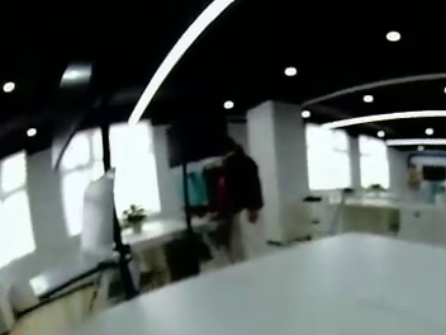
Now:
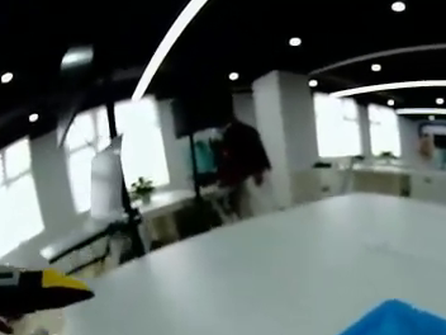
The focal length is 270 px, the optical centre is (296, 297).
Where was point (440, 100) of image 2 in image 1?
[429, 131]
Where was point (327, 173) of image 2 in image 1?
[317, 207]
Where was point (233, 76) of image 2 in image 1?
[228, 105]
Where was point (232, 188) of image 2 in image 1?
[223, 222]
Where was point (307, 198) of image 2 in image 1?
[297, 235]
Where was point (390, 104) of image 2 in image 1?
[381, 135]
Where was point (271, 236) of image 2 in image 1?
[264, 284]
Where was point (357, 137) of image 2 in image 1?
[347, 169]
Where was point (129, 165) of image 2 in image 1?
[120, 193]
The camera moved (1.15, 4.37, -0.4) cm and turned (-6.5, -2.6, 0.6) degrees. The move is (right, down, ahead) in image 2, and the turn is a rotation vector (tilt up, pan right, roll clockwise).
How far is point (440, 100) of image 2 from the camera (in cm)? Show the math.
Same point in image 1: (429, 131)
Lens distortion: too large to triangulate
Depth: about 382.8 cm
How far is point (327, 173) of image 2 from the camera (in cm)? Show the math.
Same point in image 1: (317, 207)
Lens distortion: too large to triangulate
Depth: about 368.5 cm
